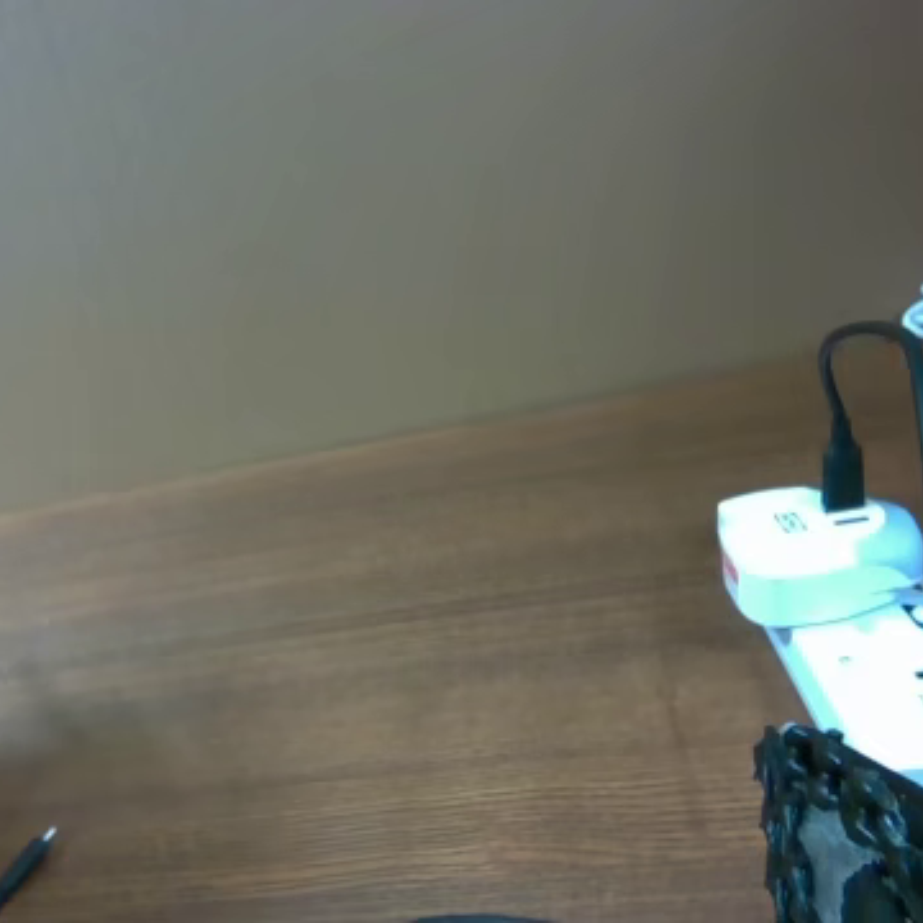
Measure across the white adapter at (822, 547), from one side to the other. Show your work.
True size ≈ 5.2 cm
Opposite edges: (815, 491), (831, 618)
Size in the image = √((831 − 815)² + (618 − 491)²) = 128 px
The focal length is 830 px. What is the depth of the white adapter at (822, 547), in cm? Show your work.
Distance from the camera = focal length × true size ÷ size in the image = 830 × 5.2 ÷ 128 = 33.7 cm
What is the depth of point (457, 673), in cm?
38.4
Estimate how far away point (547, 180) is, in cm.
55.2
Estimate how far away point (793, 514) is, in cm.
33.3
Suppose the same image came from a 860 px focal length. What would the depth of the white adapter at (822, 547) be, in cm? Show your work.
Distance from the camera = focal length × true size ÷ size in the image = 860 × 5.2 ÷ 128 = 34.9 cm
